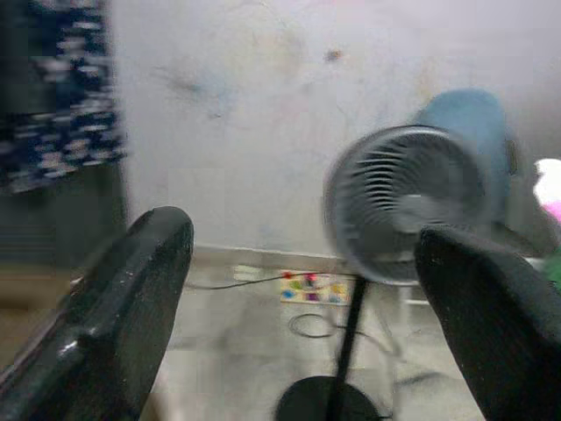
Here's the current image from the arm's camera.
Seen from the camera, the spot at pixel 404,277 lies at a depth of 57 centimetres.
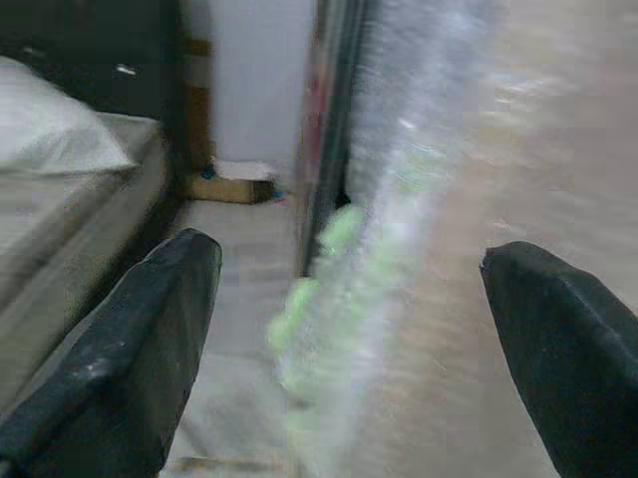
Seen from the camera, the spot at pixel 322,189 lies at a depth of 100 centimetres.
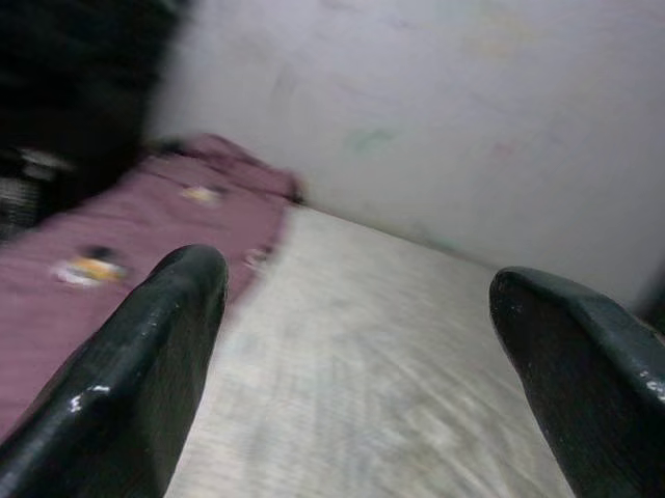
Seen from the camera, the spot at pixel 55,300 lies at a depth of 62 centimetres.
